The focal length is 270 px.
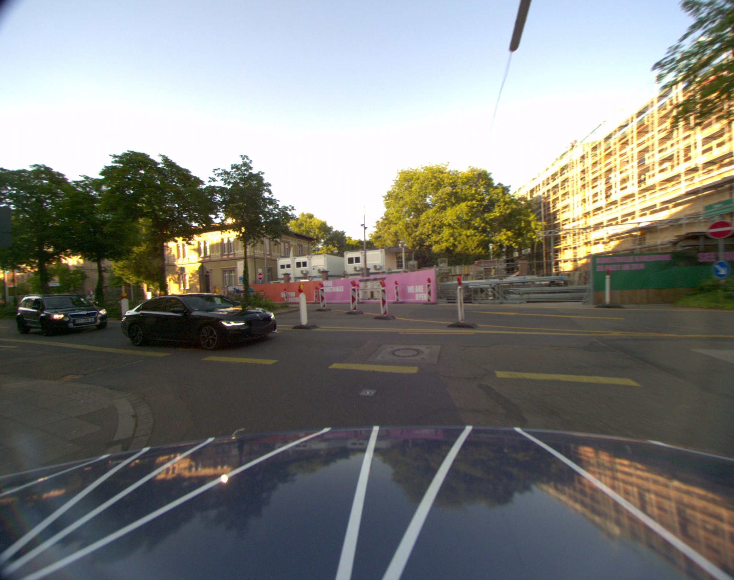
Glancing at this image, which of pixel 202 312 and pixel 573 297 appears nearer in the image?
pixel 202 312

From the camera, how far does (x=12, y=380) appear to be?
19.9ft

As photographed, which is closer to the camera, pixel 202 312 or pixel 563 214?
pixel 202 312

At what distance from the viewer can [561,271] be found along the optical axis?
4531cm

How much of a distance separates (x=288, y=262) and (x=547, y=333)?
33500 mm

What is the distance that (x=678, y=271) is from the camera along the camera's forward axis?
1049 cm

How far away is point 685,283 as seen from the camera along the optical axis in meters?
10.5

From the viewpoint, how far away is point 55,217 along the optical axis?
802 inches

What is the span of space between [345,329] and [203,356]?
426 cm

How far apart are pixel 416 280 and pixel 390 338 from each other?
32.3 ft

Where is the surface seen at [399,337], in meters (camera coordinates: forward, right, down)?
(7.45, 0.91, 1.29)

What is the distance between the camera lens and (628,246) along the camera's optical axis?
31.6m

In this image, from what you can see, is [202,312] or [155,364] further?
[202,312]

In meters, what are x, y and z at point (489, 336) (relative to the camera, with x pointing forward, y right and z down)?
(7.26, 3.30, 1.24)

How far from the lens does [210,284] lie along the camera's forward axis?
4069cm

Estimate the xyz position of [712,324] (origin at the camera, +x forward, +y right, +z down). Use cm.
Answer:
(681, 899, 88)

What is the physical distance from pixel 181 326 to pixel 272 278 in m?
34.6

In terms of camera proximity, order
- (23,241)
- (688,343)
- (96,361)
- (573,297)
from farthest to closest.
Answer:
1. (23,241)
2. (573,297)
3. (96,361)
4. (688,343)

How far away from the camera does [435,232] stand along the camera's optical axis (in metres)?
40.1

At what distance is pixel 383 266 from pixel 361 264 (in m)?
2.74

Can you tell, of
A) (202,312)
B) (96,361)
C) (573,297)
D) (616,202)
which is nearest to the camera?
(96,361)

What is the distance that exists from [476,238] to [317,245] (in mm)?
40503

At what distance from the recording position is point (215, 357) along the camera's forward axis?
271 inches
